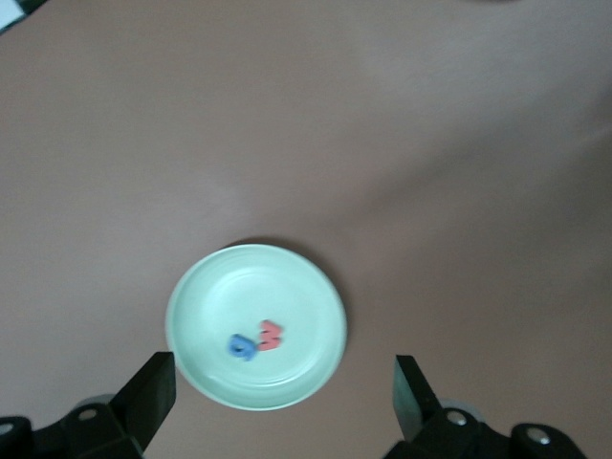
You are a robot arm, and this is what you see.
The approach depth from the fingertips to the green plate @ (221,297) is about 26.4 centimeters.
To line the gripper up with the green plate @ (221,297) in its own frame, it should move 9.2 centimeters to the left and 3.6 centimeters down.
